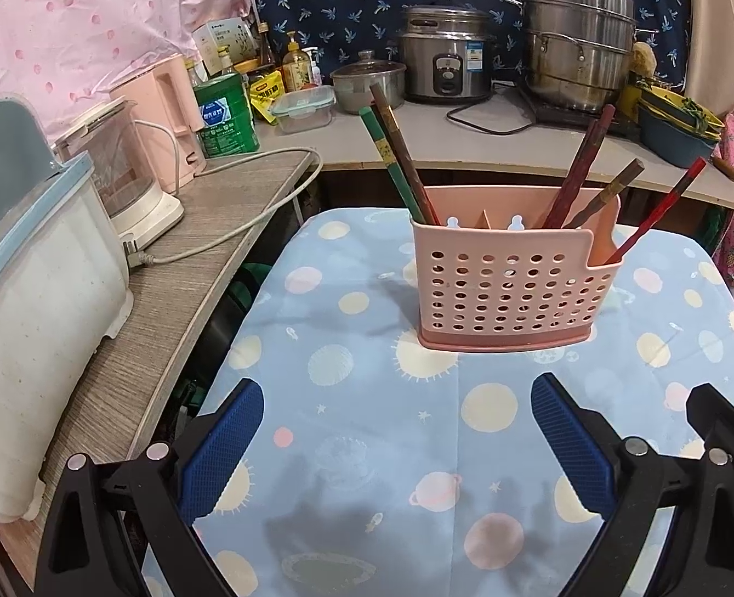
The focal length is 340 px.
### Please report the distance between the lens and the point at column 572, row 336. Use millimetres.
Looks like 296 mm.

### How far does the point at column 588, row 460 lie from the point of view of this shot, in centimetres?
Close to 6.5 cm.

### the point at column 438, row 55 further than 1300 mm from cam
no

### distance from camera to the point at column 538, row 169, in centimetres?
Somewhere near 48.4 cm.

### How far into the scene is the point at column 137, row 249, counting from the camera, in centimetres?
38.4 cm or so.

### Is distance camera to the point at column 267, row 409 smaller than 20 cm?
no

